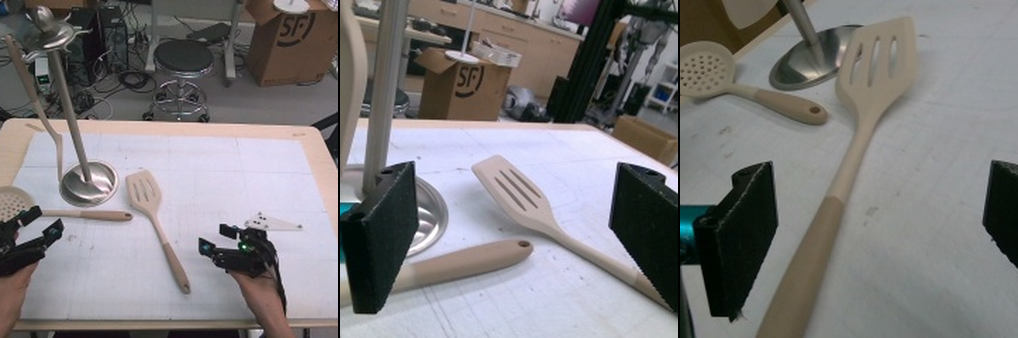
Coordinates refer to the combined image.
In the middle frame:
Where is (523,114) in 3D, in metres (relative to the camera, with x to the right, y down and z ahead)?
(0.114, -0.456, 2.625)

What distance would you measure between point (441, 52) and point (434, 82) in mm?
180

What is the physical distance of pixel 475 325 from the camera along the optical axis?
0.700 ft

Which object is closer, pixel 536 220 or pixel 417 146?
pixel 536 220

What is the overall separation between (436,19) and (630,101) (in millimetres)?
2575

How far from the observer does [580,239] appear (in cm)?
34.8

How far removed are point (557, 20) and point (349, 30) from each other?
3754 mm

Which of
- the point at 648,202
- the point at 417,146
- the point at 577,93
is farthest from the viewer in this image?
the point at 577,93

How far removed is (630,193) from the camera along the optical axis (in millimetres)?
94

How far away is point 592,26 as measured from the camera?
4.672 feet

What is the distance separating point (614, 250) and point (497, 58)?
181.3 cm

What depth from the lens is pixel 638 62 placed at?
349.5 centimetres

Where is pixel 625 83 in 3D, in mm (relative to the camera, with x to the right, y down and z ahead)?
(1287, -949, 3527)

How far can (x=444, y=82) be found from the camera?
1.814 metres

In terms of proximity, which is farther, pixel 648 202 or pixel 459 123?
pixel 459 123

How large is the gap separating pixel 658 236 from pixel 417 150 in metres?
0.374

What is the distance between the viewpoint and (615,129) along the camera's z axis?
2.347 meters

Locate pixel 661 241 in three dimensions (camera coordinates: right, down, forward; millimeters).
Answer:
(38, 18, 80)

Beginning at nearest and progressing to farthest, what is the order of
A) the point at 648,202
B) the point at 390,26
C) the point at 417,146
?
the point at 648,202 < the point at 390,26 < the point at 417,146

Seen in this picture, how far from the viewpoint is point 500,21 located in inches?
112.19

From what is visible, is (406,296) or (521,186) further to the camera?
(521,186)

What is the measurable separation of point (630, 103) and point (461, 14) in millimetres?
2394

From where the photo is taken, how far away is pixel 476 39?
272.8 centimetres
